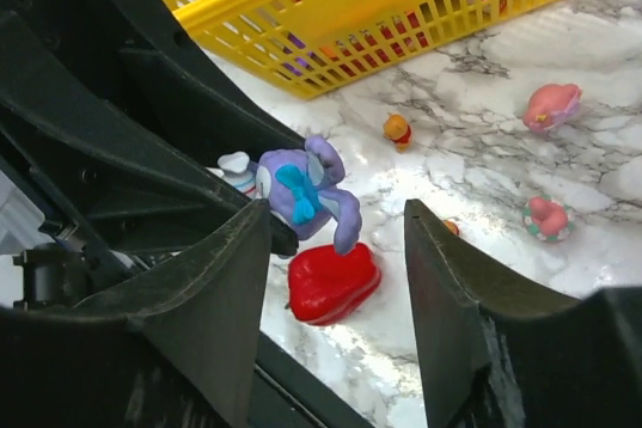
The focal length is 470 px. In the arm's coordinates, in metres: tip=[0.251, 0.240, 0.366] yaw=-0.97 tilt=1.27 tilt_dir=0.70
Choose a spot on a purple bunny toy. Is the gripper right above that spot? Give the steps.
Purple bunny toy: at (298, 181)
Where the gripper would land: (355, 221)
Offset right in the image ≈ -0.018 m
Offset up in the image ≈ 0.013 m
Image right, in the arm's axes = (cos(yaw), sin(yaw)) = (cos(-0.97), sin(-0.97)) = (0.565, -0.825)
Image up, in the arm's axes = (-sin(yaw), cos(yaw)) = (0.825, 0.565)
Move = offset right * image right + offset up * image up = -0.018 * (0.565, -0.825) + 0.013 * (0.825, 0.565) = (0.001, 0.022) m
Target = tip + move = (0.251, 0.240) + (0.001, 0.022) = (0.252, 0.262) m
Distance to move = sqrt(0.001^2 + 0.022^2) = 0.022 m
Lined up (within 0.02 m)? 0.022 >= 0.02, so no
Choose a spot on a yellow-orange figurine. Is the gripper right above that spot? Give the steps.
Yellow-orange figurine: at (396, 126)
Where the gripper would land: (355, 221)
Offset right in the image ≈ -0.052 m, after correcting for the viewing angle (in raw pixels, the point is right of the landing spot)
Offset up in the image ≈ 0.163 m
Image right, in the arm's axes = (cos(yaw), sin(yaw)) = (cos(-0.97), sin(-0.97)) = (0.565, -0.825)
Image up, in the arm's axes = (-sin(yaw), cos(yaw)) = (0.825, 0.565)
Move = offset right * image right + offset up * image up = -0.052 * (0.565, -0.825) + 0.163 * (0.825, 0.565) = (0.105, 0.135) m
Target = tip + move = (0.251, 0.240) + (0.105, 0.135) = (0.356, 0.375) m
Distance to move = sqrt(0.105^2 + 0.135^2) = 0.171 m
Lined up (within 0.02 m)? 0.171 >= 0.02, so no
